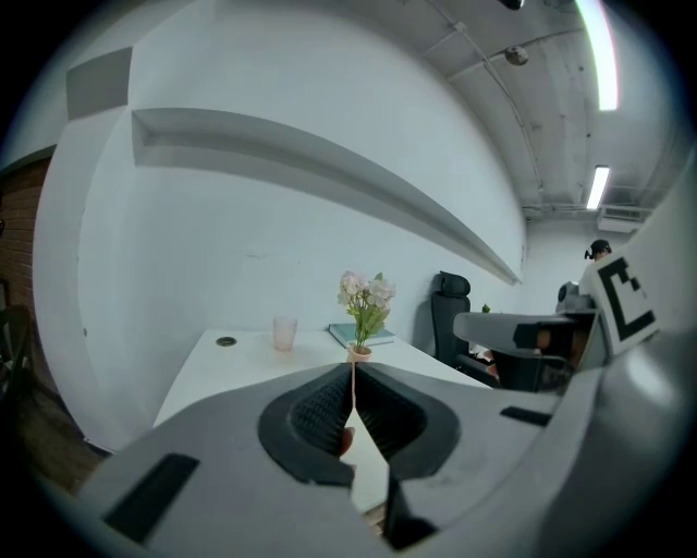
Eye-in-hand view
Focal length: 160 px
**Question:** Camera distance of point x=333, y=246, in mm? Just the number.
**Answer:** 697

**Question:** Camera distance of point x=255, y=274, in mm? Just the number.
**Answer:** 559

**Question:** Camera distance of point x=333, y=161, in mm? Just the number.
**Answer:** 595

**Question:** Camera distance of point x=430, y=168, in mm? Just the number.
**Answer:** 735

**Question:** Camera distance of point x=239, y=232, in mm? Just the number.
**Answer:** 512

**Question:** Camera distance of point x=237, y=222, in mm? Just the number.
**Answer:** 506

